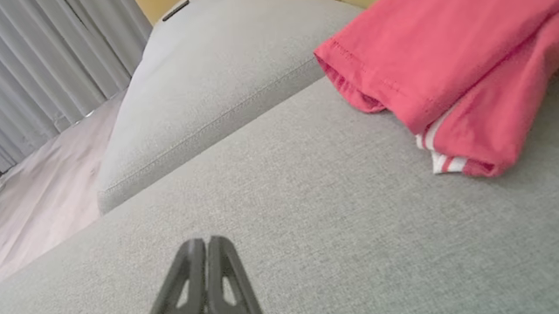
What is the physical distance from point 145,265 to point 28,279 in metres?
0.205

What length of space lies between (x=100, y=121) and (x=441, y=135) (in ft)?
10.662

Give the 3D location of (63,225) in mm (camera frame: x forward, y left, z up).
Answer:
(1691, 913, -283)

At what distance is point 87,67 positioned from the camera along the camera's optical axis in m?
3.654

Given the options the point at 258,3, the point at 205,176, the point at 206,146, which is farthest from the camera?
the point at 258,3

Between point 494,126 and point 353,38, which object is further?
point 353,38

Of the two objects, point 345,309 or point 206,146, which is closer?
point 345,309

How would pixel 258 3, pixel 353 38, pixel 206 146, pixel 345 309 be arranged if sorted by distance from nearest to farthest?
pixel 345 309 < pixel 353 38 < pixel 206 146 < pixel 258 3

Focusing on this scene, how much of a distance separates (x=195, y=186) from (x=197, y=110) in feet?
1.114

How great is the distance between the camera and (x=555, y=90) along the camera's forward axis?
26.1 centimetres

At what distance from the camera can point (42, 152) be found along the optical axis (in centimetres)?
350.9

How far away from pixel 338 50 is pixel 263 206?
138mm

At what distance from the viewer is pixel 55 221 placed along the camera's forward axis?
1781mm

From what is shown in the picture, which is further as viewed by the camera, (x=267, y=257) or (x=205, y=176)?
(x=205, y=176)

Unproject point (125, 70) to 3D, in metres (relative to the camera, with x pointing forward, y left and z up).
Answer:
(3.714, 1.339, 0.765)

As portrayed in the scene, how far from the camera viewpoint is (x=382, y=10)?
34.5 centimetres

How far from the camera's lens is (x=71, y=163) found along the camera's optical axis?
2561 mm

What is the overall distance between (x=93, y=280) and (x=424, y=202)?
256 mm

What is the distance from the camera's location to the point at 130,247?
340 mm

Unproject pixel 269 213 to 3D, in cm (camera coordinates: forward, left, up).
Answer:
(28.5, 0.7, -3.7)

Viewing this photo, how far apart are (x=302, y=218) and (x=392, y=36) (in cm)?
14.6

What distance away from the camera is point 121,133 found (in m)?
0.806

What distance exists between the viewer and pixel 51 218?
1.869m
